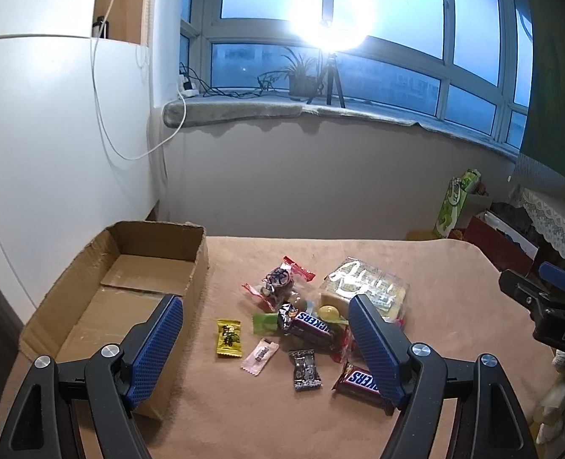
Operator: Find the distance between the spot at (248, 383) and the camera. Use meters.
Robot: 0.232 meters
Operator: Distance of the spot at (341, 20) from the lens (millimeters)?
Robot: 1151 millimeters
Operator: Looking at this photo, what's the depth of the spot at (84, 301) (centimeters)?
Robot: 26.6 centimeters
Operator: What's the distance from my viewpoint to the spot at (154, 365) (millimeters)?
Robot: 79 millimeters
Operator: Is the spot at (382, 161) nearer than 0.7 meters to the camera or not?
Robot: no
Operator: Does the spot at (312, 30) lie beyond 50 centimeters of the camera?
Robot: yes
